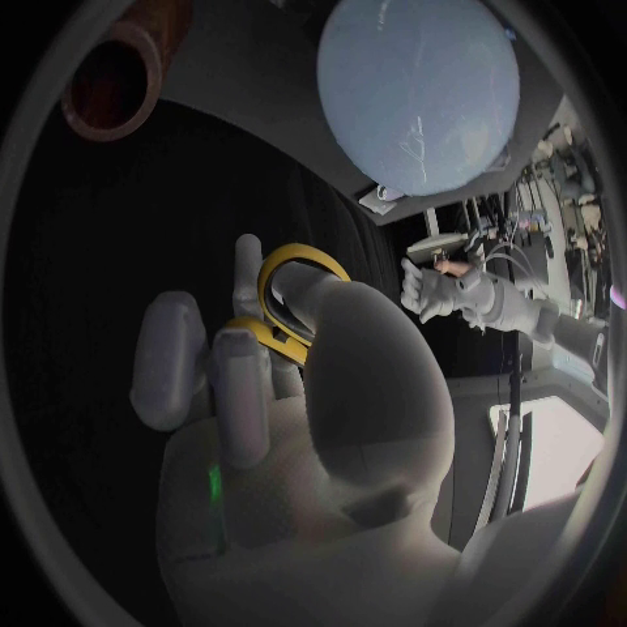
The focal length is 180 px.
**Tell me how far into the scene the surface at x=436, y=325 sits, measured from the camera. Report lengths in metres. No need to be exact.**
Roughly 2.2 meters.

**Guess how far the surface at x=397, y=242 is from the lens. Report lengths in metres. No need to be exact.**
I'd estimate 2.5 meters.

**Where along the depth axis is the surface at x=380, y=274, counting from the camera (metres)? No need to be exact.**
It's about 1.7 meters away.

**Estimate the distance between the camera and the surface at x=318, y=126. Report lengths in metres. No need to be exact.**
Estimated at 0.2 meters.

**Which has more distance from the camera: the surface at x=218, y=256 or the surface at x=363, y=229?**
It would be the surface at x=363, y=229.

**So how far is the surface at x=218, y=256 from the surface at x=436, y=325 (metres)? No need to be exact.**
Best guess: 2.8 meters.

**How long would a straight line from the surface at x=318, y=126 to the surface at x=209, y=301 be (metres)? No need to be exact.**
They're about 0.4 meters apart.

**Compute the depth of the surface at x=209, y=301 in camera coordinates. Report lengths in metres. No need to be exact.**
0.4 meters from the camera.

